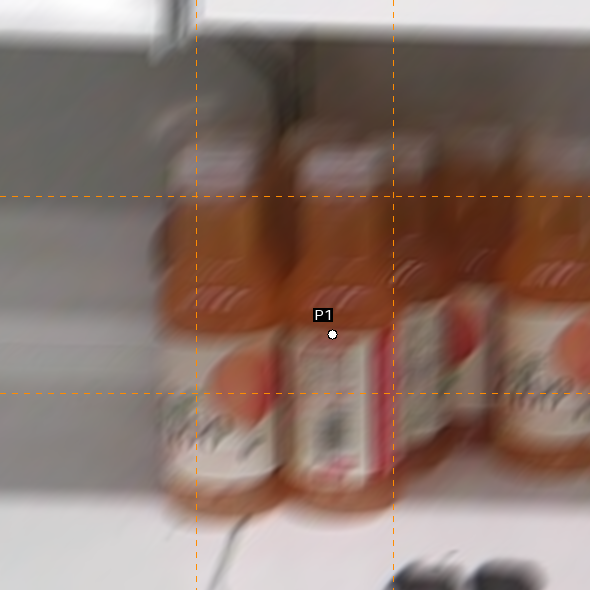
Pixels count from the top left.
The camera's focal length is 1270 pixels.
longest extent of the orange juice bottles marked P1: 20 centimetres
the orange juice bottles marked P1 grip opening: 6 centimetres
